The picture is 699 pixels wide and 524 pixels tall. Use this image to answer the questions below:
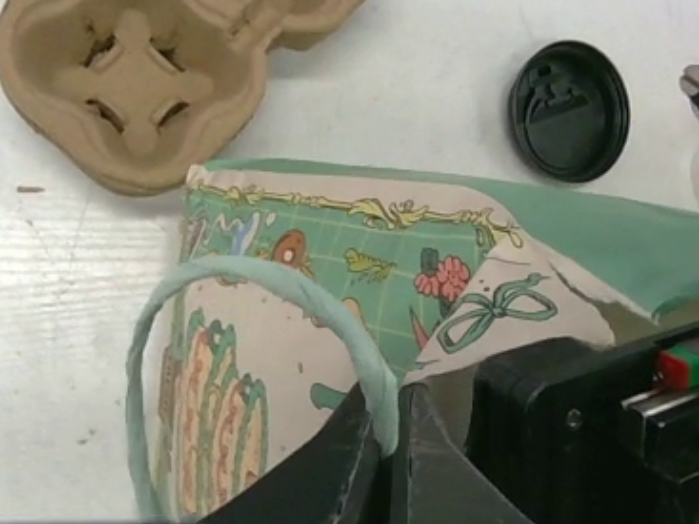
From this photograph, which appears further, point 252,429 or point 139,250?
point 139,250

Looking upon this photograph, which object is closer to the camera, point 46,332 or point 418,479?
point 418,479

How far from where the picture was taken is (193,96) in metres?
0.406

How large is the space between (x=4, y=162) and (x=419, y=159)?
9.05 inches

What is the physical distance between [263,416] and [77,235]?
0.266 meters

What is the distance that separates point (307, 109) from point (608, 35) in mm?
230

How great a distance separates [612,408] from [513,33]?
41.1cm

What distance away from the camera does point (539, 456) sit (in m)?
0.128

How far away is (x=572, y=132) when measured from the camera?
498 mm

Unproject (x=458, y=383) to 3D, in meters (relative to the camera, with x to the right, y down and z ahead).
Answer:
(0.022, 0.025, 0.152)

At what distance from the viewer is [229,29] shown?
0.376 meters

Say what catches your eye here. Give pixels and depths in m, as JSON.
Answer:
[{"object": "moulded pulp carrier", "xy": [187, 6], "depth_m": 0.371}, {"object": "black lid", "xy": [570, 111], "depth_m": 0.498}]

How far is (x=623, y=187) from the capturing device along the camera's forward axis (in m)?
0.515

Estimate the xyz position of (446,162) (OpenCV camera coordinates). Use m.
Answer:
(0.062, -0.062, 0.475)

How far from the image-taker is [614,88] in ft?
1.639

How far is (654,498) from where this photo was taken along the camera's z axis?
13.3 cm

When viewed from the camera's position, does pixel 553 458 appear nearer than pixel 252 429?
Yes

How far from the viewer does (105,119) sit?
38.9cm
